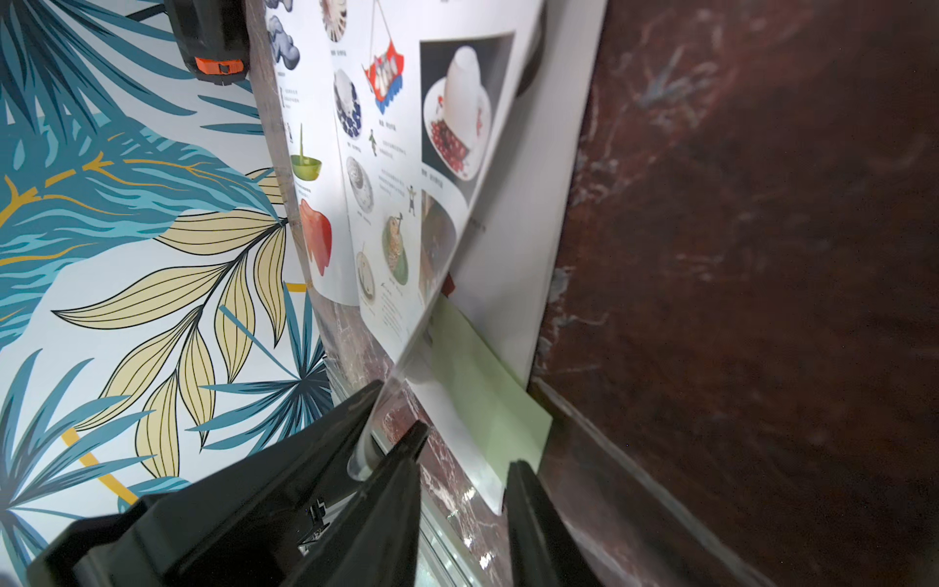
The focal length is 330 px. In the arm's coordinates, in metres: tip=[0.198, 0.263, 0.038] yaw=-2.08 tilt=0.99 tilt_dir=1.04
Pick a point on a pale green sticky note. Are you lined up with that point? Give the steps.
Pale green sticky note: at (506, 420)
Going straight down, the gripper lands at: (536, 430)
Gap right in the picture: about -0.014 m
Gap up in the picture: about -0.008 m, after correcting for the viewing angle (in raw pixels, the point is above the landing spot)
Picture right, in the arm's axes = (cos(yaw), sin(yaw)) = (cos(-2.08), sin(-2.08)) = (-0.487, -0.873)
Picture up, in the arm's axes = (-sin(yaw), cos(yaw)) = (0.873, -0.487)
Move = gap right * picture right + gap up * picture up = -0.014 * (-0.487, -0.873) + (-0.008) * (0.873, -0.487) = (0.000, 0.016) m
Target = tip + move = (0.198, 0.263) + (0.000, 0.016) = (0.198, 0.279) m
Distance to move = sqrt(0.000^2 + 0.016^2) = 0.016 m
Lined up (within 0.02 m)? 0.016 < 0.02, so yes
